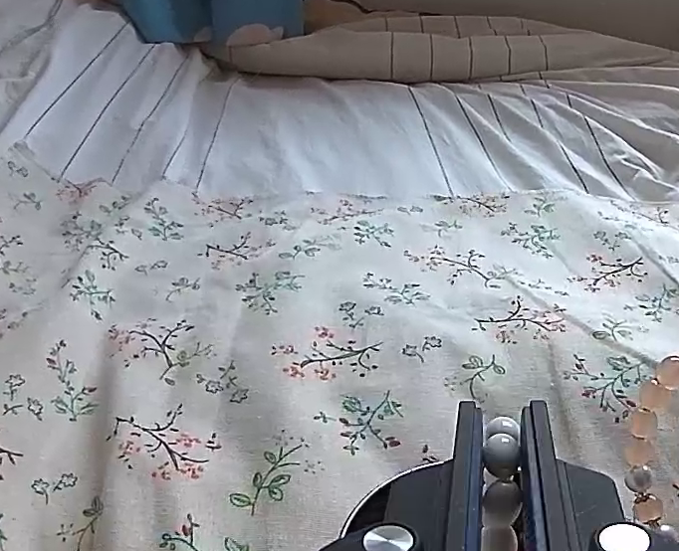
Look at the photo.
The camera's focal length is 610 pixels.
1. Which one is more distant from the lens: the flowered bedspread at pixel (99, 366) or the white striped duvet at pixel (347, 127)? Reply in plain English.
Depth comparison of the flowered bedspread at pixel (99, 366) and the white striped duvet at pixel (347, 127): the farther is the white striped duvet.
2. Camera distance of point (389, 334)? A rough figure will do. Reply in plain English.
Point (389, 334) is at a depth of 35 cm.
3. is point (641, 315) more distant from the lens than point (226, 168)
(Y/N)
N.
